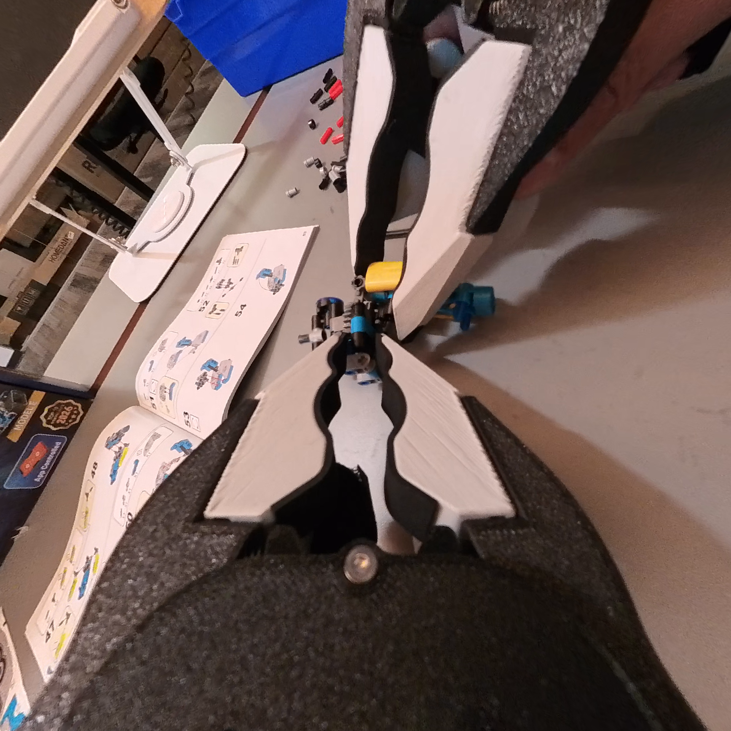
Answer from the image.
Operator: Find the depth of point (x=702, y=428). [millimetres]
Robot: About 106mm.
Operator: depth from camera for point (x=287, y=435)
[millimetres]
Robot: Roughly 81mm from the viewpoint.
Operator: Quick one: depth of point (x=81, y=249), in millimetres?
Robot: Looks like 2929mm.
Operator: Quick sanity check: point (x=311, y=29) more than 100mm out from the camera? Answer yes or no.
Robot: Yes.
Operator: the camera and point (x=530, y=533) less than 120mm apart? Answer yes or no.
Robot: Yes.
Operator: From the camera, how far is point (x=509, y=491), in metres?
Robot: It's roughly 0.068m from the lens.
